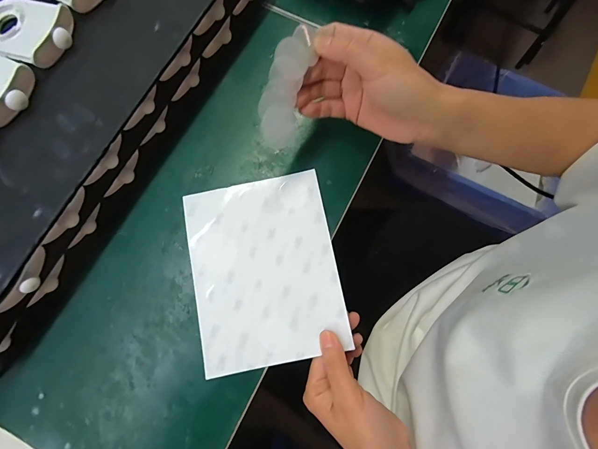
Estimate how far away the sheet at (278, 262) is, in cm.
29.4
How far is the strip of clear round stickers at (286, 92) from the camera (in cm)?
24.9
